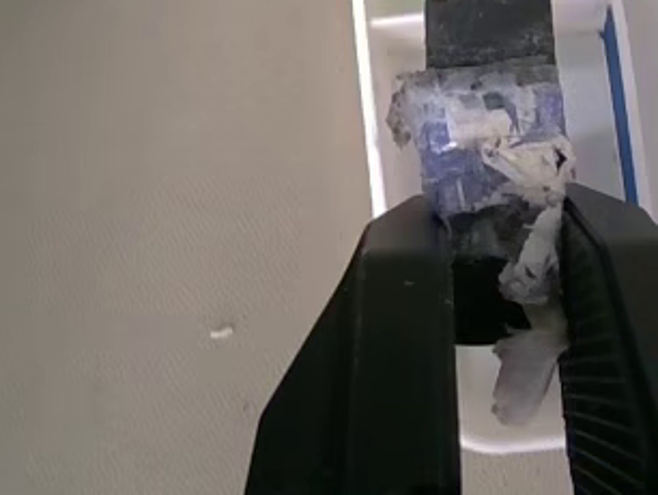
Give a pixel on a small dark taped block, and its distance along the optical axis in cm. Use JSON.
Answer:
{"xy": [489, 112], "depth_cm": 9.2}

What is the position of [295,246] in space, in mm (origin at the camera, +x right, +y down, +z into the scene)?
(-5, 0, 143)

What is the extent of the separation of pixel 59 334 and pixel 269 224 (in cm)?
4.2

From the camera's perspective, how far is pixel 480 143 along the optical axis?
0.091 meters

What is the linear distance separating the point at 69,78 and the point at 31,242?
0.097 feet

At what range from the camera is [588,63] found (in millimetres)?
128

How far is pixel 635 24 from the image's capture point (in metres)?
0.126

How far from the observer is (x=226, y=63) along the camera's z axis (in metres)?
0.147

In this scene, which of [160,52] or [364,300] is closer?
[364,300]

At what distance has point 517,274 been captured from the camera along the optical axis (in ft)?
0.289

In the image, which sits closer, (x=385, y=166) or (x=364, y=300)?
(x=364, y=300)

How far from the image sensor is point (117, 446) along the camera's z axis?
150 mm

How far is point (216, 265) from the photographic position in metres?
0.147

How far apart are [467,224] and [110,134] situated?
0.084 m

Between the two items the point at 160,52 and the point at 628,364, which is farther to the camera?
the point at 160,52

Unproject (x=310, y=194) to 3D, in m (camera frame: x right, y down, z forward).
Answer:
(-0.003, -0.009, 0.143)

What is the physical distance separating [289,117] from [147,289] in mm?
38

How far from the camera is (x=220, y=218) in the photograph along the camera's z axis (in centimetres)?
14.7
